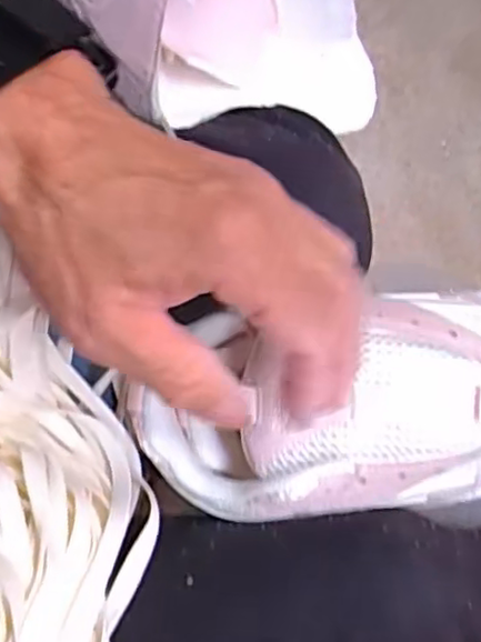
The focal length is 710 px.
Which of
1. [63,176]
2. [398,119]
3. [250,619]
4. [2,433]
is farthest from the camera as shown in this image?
[398,119]

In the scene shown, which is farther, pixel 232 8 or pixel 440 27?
pixel 440 27

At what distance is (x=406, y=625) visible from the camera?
29.0 cm

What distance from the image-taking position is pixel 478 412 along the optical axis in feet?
0.982

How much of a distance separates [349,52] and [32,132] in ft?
1.112

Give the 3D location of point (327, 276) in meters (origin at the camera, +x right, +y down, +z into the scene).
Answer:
(0.028, -0.014, 0.221)

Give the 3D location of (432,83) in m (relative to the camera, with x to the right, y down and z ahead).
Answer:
(0.225, -0.278, 0.800)

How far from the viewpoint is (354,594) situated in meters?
0.284

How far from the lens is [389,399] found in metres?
0.299

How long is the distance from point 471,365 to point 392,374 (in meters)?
0.034

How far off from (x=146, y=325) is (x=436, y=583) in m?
0.179

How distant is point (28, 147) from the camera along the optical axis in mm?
201

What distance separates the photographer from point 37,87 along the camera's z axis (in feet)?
0.680

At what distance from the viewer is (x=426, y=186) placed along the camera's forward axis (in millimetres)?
727

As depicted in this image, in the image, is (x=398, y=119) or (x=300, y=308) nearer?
(x=300, y=308)

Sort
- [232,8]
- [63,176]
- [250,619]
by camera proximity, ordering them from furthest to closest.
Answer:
[232,8], [250,619], [63,176]

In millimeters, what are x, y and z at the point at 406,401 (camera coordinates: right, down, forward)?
(71, 34, 300)

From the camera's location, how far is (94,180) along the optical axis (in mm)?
197

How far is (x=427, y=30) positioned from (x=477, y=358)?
626 mm

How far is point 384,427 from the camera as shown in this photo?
0.300 metres

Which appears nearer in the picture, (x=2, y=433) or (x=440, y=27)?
(x=2, y=433)

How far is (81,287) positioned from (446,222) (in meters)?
0.598

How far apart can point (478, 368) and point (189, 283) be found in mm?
153
